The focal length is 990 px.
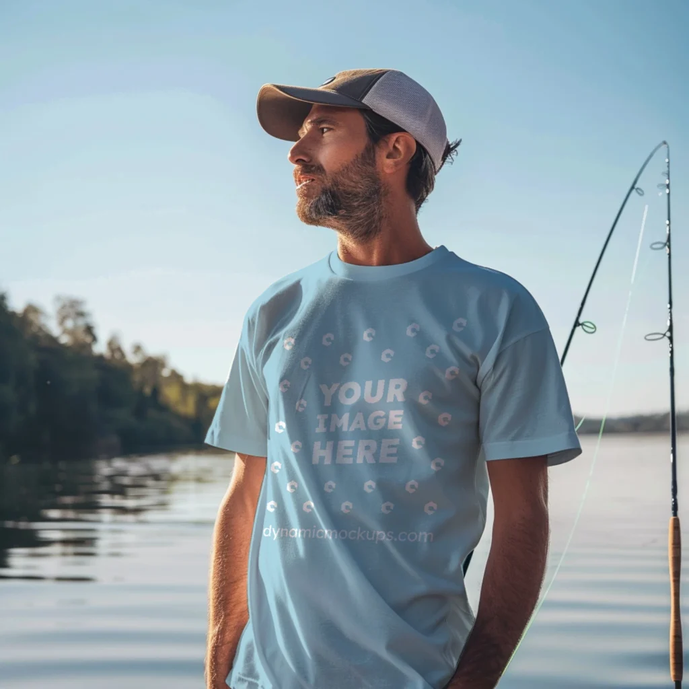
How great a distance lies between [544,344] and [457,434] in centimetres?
19

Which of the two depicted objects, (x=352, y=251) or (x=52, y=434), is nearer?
(x=352, y=251)

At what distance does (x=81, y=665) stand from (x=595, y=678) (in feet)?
11.7

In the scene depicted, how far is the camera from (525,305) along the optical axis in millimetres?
1509

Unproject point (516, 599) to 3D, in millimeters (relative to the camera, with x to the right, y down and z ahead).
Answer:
(250, 371, 1444)

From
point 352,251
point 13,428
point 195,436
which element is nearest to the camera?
point 352,251

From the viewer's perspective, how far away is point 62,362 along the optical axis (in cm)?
4262

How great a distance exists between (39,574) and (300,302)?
34.0ft

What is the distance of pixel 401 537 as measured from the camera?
4.74 ft

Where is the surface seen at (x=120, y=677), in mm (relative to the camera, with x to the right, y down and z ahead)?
(-1515, 2252, 6703)

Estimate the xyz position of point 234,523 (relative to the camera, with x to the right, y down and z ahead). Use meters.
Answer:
(-0.19, 0.31, 1.75)

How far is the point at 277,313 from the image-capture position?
1708mm

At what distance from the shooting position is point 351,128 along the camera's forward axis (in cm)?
172

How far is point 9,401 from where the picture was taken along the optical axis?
36.9m

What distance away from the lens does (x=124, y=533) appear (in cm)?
1480

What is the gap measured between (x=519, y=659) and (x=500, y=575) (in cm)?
624

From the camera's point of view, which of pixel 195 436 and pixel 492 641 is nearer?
pixel 492 641

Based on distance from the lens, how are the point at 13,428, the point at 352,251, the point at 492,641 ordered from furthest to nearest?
the point at 13,428, the point at 352,251, the point at 492,641

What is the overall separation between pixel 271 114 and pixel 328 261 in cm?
37

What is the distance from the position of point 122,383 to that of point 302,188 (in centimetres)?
4719

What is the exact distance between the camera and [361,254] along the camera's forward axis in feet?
5.52

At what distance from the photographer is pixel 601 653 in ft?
23.5

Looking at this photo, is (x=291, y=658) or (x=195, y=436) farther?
(x=195, y=436)
